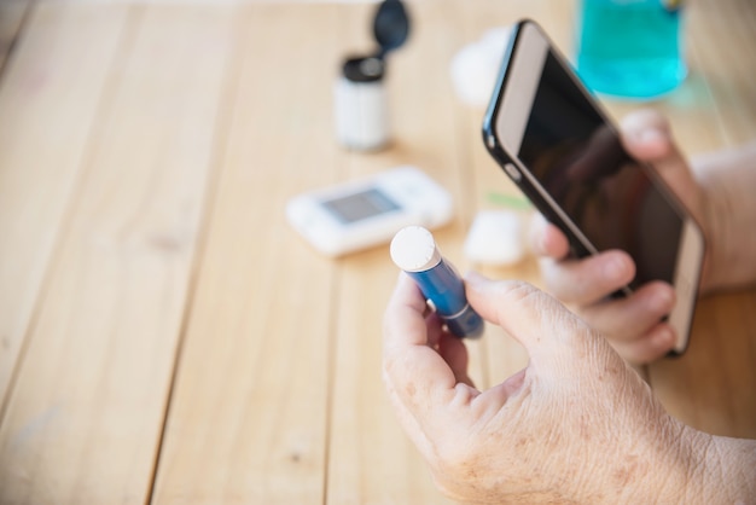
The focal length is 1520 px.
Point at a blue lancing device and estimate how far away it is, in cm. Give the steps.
Location: (436, 280)
Endpoints: (401, 230), (475, 336)
Size in the image = √((475 - 401)² + (336 - 230)²) = 129 px
Actual size ≈ 4.5 cm
Distance = focal length × actual size / size in the image = 1520 × 4.5 / 129 = 53.0 cm
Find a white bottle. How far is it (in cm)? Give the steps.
Location: (361, 104)
Endpoints: (361, 58), (362, 150)
Size in the image = √((362 - 361)² + (150 - 58)²) = 92 px
Actual size ≈ 4.7 cm
Distance = focal length × actual size / size in the image = 1520 × 4.7 / 92 = 77.7 cm
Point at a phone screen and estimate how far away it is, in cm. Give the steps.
Location: (597, 176)
Endpoints: (536, 92), (672, 280)
Size in the image = √((672 - 536)² + (280 - 92)²) = 232 px
Actual size ≈ 9.9 cm
Distance = focal length × actual size / size in the image = 1520 × 9.9 / 232 = 64.9 cm
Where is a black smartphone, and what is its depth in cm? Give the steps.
Location: (587, 172)
Endpoints: (502, 63), (693, 309)
Size in the image = √((693 - 502)² + (309 - 63)²) = 311 px
Actual size ≈ 13.1 cm
Distance = focal length × actual size / size in the image = 1520 × 13.1 / 311 = 64.0 cm
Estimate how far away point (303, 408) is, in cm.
63.7
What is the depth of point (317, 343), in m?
0.670
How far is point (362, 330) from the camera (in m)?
0.677
